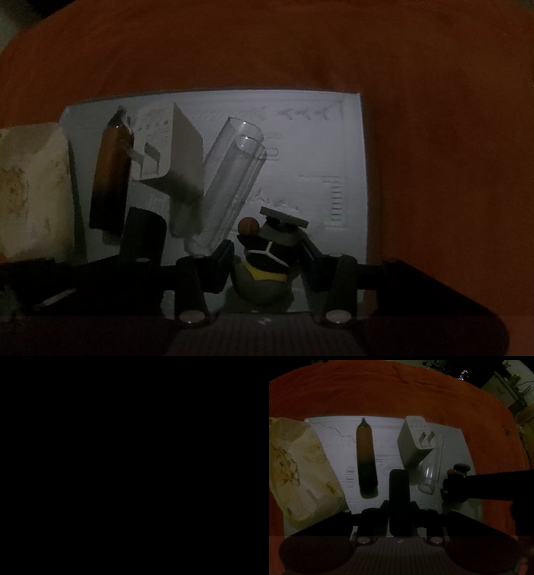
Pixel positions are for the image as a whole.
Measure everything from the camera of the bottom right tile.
Q: Ignore everything else; how wide is the orange-and-black pen-like tube at x=366, y=457 (inches)? Leave out the unit.
A: 1.0
Q: Which one's further back, the white sheet at x=454, y=446 or the white plug charger at x=414, y=442?
A: white sheet
Q: How far off is the black bar at x=399, y=492 from the white plug charger at x=414, y=442 (inches)? Leave out the unit.
A: 2.5
